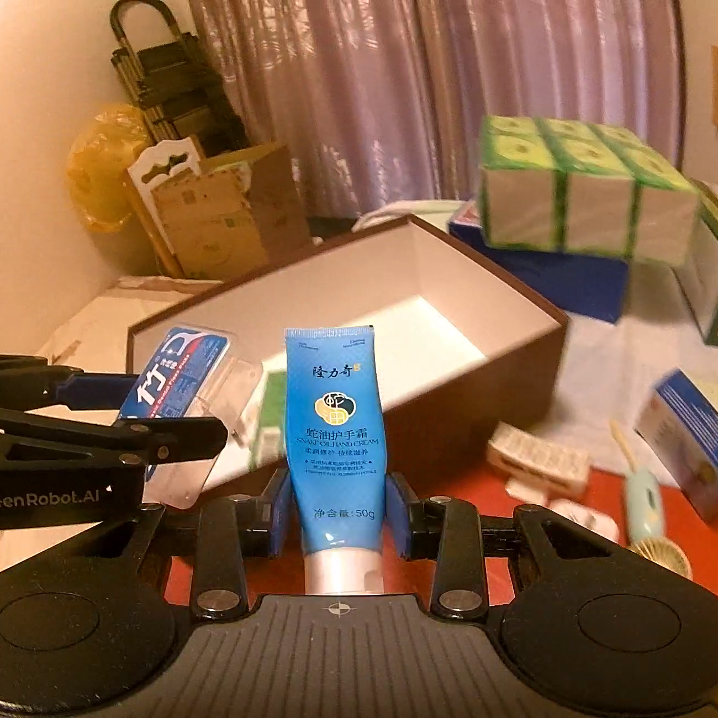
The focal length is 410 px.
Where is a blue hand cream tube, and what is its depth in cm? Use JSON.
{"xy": [333, 419], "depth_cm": 15.3}
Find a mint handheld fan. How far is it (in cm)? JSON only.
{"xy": [643, 503], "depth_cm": 24.5}
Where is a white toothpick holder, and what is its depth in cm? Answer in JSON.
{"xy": [538, 458], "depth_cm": 28.6}
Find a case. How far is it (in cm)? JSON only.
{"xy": [179, 376], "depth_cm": 18.3}
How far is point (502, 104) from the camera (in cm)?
109.0
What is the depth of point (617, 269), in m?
0.365
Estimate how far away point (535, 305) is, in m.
0.306
